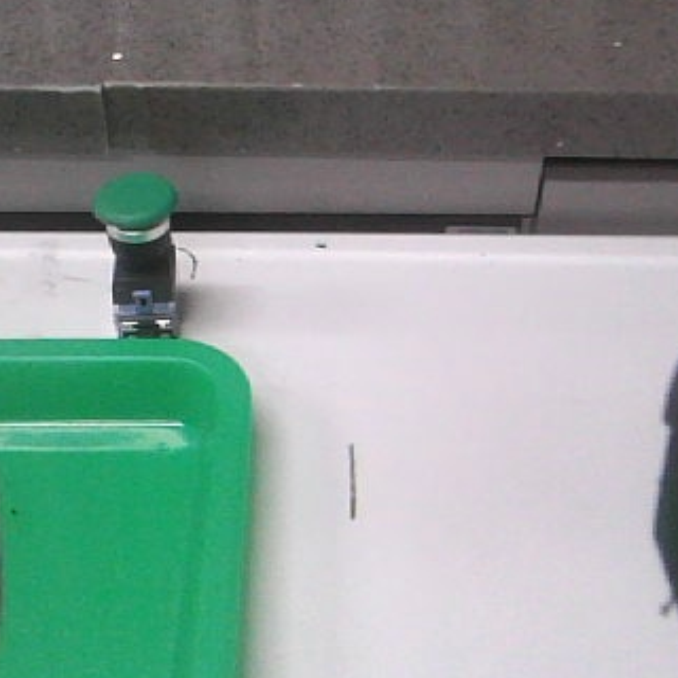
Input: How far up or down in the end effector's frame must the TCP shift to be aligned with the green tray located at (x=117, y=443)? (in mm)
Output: Move the gripper 185 mm down.
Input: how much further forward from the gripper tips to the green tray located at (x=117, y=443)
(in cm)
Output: Roughly 28.5 cm.
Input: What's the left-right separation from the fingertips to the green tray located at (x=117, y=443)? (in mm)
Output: Looks like 82 mm left.
